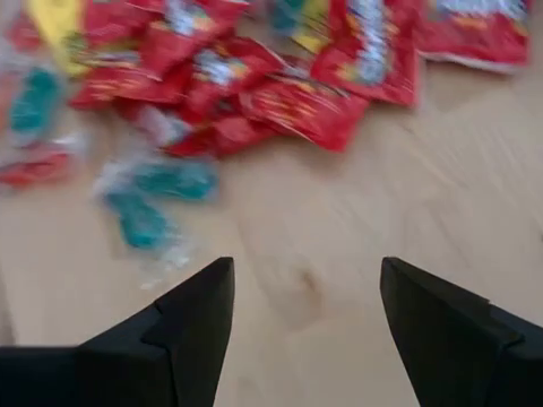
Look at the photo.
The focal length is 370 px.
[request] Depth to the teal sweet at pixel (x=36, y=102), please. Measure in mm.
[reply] 236 millimeters
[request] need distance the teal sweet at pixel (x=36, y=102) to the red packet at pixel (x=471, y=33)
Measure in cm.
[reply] 28.0 centimeters
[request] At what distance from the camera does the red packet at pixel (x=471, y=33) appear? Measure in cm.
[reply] 22.4 centimeters
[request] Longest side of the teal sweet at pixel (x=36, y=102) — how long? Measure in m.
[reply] 0.054 meters
